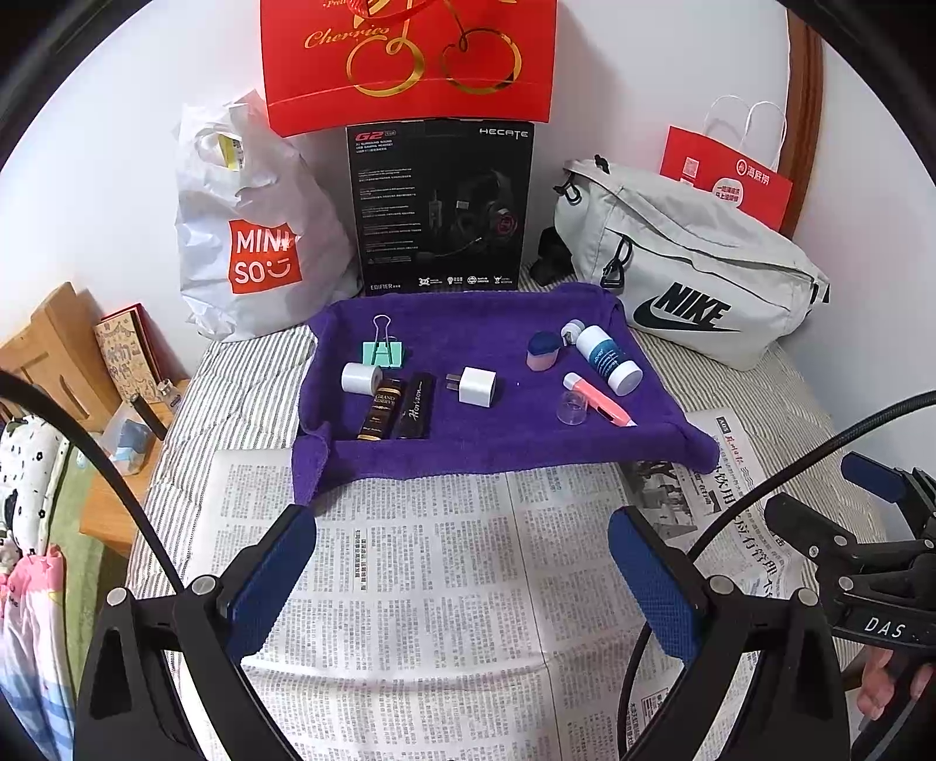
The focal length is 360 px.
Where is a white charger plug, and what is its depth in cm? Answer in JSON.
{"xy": [477, 387], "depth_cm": 31.1}
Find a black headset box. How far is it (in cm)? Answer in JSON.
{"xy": [441, 205], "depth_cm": 37.2}
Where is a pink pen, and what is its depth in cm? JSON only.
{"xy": [599, 407], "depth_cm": 32.0}
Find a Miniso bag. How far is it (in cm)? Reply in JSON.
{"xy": [251, 235], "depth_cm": 29.7}
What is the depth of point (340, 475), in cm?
27.0
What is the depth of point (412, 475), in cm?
28.1
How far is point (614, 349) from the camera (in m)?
0.333
